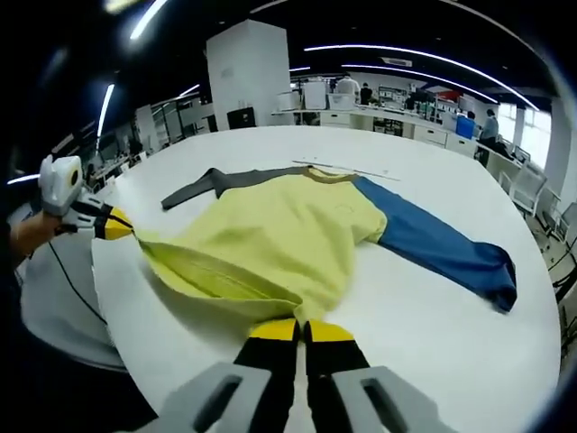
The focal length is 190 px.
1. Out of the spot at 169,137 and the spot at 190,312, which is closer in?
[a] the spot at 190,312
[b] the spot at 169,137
a
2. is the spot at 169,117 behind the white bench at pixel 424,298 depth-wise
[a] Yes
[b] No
a
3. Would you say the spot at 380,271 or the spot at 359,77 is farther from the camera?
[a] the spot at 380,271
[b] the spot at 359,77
b
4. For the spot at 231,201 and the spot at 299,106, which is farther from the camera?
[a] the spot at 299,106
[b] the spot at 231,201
a
